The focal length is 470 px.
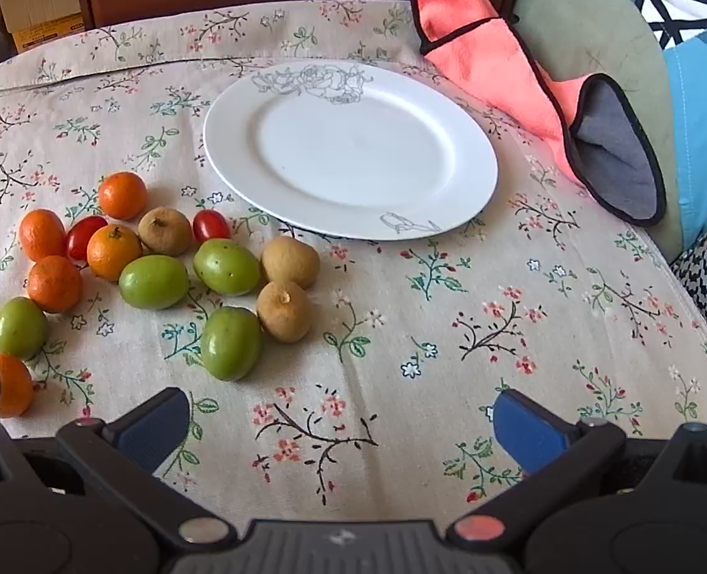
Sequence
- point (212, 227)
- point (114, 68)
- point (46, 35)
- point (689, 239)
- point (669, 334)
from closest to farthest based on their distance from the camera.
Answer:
point (212, 227)
point (669, 334)
point (689, 239)
point (114, 68)
point (46, 35)

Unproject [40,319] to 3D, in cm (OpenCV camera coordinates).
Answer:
(-15.9, 1.7, 20.1)

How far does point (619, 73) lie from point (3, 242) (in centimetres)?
49.4

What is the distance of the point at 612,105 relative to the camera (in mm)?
340

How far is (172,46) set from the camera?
1.181 feet

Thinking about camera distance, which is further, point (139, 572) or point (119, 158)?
point (119, 158)

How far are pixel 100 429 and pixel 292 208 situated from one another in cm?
19.3

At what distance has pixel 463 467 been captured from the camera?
8.10 inches

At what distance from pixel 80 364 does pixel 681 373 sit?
360mm

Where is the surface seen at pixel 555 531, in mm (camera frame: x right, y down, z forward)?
(28, 33, 54)

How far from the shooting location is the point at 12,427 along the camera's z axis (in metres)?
0.182

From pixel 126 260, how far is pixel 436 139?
23.5cm

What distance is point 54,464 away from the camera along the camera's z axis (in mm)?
70

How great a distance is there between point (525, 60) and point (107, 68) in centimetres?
38.2

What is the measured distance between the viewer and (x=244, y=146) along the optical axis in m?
0.295

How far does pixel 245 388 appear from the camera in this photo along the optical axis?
0.212m

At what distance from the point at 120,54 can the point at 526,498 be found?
0.443m

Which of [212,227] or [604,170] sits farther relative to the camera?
[604,170]

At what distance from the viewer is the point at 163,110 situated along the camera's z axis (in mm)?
322

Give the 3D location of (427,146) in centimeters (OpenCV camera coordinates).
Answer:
(5.5, -10.4, 33.2)

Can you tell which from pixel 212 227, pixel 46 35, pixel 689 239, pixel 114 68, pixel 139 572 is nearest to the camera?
pixel 139 572

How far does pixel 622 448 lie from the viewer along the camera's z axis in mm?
75

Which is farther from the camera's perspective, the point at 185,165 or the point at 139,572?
the point at 185,165
